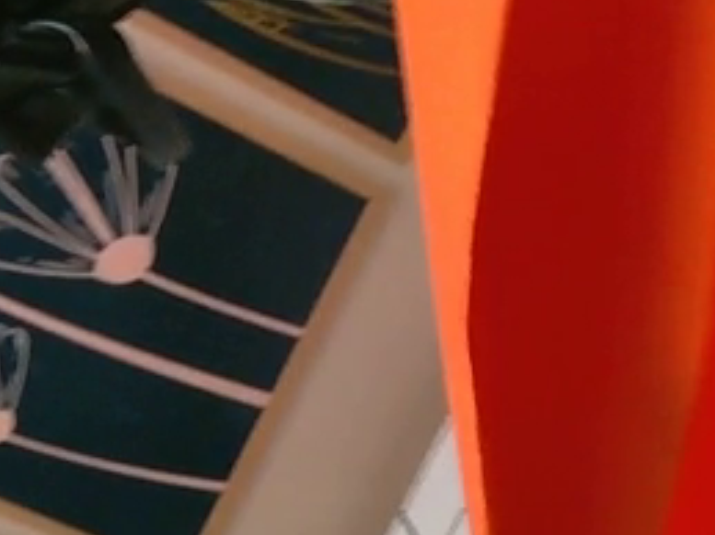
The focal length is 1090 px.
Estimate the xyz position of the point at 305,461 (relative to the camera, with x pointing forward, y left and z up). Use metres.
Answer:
(0.791, 0.037, -0.142)

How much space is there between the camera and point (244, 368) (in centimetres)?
78.2

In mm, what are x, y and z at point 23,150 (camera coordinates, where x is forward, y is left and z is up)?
(282, 84, 29)

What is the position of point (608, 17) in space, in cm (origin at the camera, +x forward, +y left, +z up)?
(7.4, -1.7, 1.7)

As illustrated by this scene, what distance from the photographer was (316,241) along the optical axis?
0.779 meters

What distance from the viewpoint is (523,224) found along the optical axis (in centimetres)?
7.6

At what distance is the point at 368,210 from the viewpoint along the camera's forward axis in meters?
0.780

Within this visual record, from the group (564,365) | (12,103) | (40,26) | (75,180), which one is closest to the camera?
(564,365)

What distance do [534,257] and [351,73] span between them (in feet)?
2.335

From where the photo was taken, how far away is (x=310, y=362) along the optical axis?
0.784m

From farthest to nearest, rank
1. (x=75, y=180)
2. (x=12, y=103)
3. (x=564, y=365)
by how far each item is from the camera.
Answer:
(x=75, y=180) > (x=12, y=103) > (x=564, y=365)

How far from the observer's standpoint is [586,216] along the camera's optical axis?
0.250 feet

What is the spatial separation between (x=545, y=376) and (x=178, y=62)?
71.0 cm

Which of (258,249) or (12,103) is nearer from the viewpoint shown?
(12,103)

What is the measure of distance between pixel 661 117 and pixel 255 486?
2.432ft

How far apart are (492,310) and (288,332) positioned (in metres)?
0.709

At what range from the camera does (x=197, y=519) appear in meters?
0.790

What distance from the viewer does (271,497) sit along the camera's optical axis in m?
0.793

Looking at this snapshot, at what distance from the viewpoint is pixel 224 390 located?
78.2 centimetres

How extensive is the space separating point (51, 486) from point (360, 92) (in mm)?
353

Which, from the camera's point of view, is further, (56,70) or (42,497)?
(42,497)

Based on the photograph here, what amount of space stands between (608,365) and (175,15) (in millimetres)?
715
